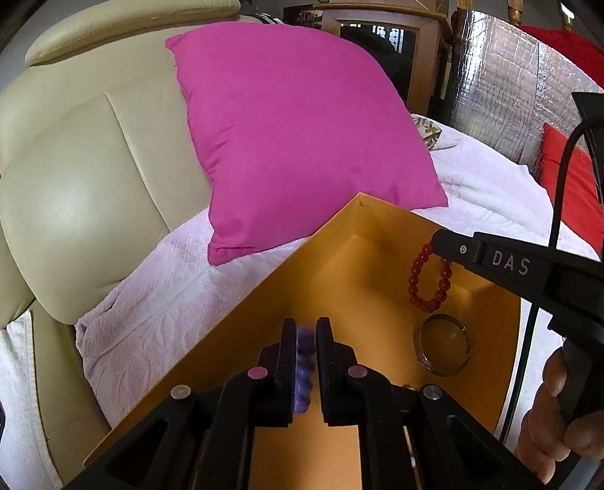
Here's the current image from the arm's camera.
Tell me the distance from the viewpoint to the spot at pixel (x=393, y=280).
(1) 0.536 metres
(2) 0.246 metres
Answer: (2)
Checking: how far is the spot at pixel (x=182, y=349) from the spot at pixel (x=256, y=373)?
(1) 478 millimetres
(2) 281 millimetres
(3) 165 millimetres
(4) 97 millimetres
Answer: (3)
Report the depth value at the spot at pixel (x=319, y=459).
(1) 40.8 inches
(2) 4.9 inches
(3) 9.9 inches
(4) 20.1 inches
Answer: (2)
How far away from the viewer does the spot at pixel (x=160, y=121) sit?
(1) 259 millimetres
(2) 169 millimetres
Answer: (1)
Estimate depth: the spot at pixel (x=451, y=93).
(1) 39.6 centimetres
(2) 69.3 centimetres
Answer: (2)
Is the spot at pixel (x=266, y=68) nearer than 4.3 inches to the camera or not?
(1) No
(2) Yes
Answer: (1)
